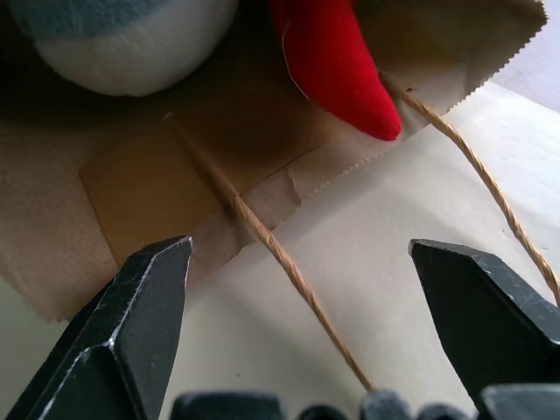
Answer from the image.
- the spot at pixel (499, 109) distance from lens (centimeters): 16
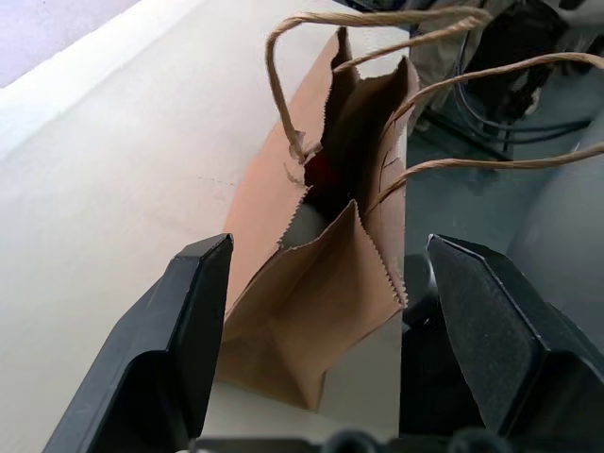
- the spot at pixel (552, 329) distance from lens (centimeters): 6
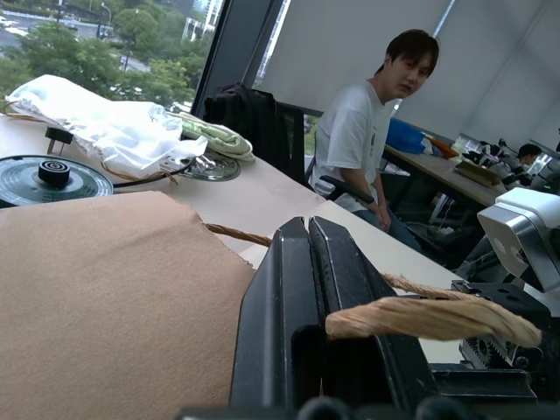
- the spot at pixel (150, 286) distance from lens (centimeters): 11
